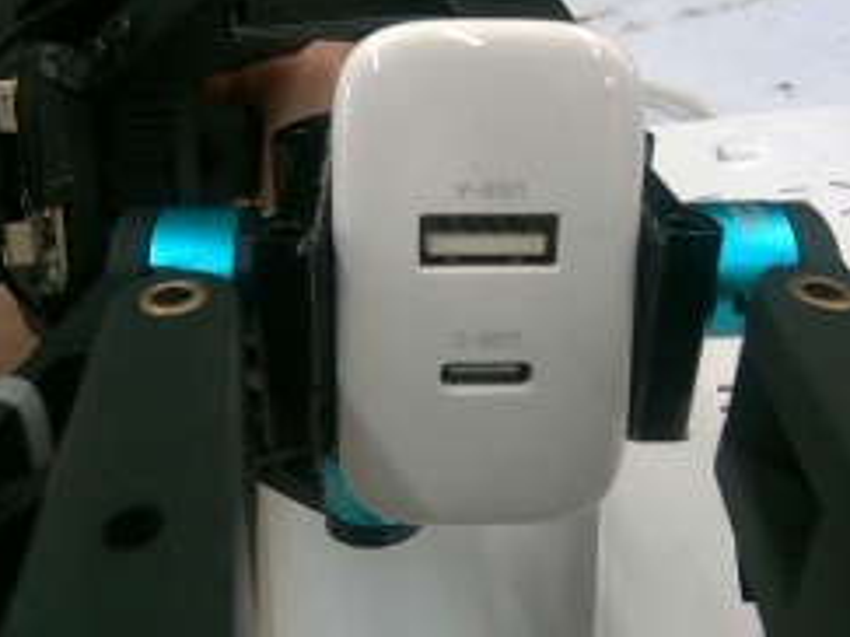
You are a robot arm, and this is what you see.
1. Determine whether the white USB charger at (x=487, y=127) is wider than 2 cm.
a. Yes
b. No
a
